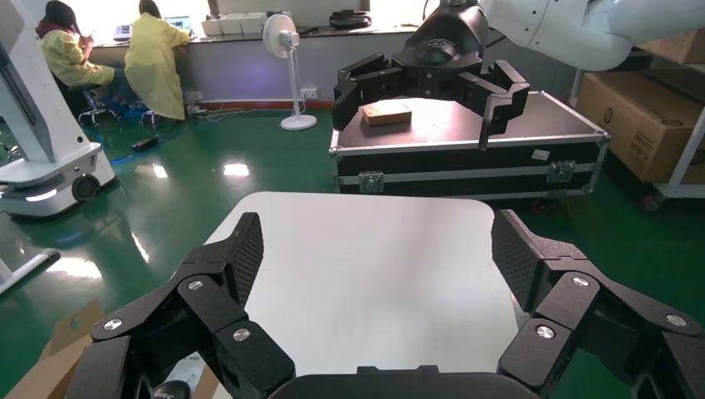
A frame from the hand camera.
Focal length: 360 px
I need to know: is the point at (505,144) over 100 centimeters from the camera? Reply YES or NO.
YES
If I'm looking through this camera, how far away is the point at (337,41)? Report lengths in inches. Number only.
129.3
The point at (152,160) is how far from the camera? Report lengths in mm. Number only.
2849
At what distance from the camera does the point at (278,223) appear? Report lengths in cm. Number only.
77.6
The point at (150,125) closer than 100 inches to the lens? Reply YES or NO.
NO
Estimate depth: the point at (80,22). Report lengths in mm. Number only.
3752
